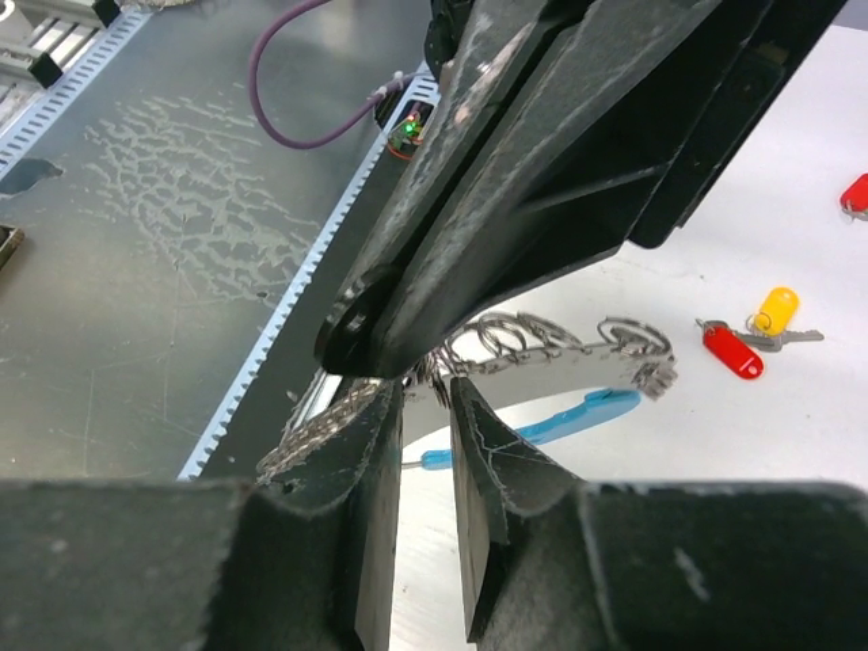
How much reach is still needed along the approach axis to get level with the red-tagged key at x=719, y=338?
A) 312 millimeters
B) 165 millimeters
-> B
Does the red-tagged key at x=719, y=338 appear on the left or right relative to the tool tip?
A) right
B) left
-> A
